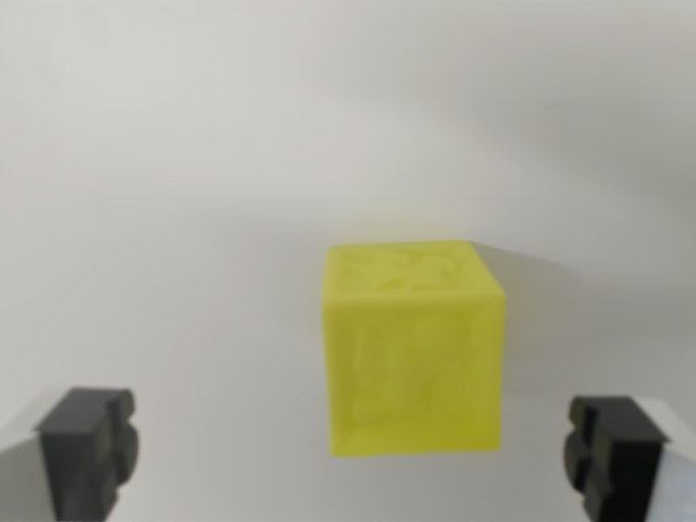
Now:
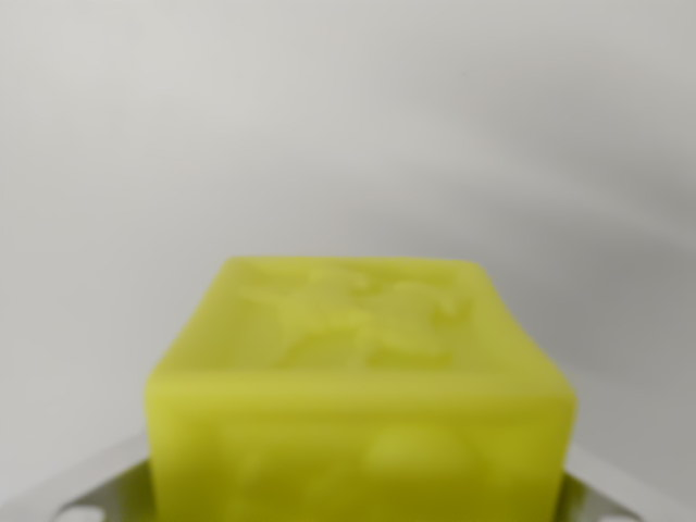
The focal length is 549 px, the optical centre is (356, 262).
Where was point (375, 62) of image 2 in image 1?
[416, 97]
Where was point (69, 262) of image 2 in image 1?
out of view
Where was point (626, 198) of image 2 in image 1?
out of view
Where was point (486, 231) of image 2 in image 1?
[592, 330]
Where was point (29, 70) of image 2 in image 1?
out of view
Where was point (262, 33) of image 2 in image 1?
[240, 65]
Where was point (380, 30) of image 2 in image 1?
[421, 49]
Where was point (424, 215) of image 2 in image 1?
hidden
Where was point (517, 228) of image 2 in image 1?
[637, 325]
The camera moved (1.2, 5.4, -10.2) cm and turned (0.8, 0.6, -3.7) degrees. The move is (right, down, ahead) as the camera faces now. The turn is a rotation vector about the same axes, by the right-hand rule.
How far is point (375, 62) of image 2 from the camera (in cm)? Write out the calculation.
Same point in image 1: (416, 97)
Lens distortion: small
With the camera's turn undone = (416, 97) rotated by (-0.8, -0.6, 3.7) degrees = (420, 110)
Shift in y = 110 - 62 = 48 px
Pixels from centre = 110 - 262 = -152 px
Depth = (focal length * move down - pixels from centre * move ahead) / shift = (549 * 5.4 - (-152) * (-10.2)) / 48 = (2964.6 - 1550.4) / 48 = 1414.2 / 48 = 29.5 cm
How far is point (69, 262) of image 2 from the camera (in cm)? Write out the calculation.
Same point in image 1: out of view, so can't triangulate
Depth by eye: about 33.0 cm
